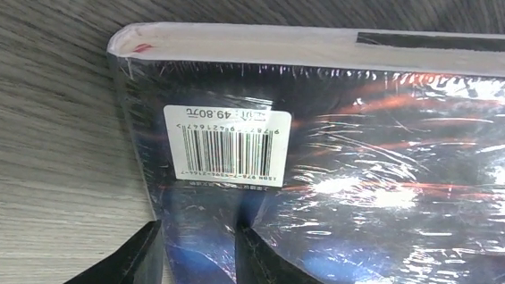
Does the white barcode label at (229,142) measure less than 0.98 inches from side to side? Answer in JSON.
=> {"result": false}
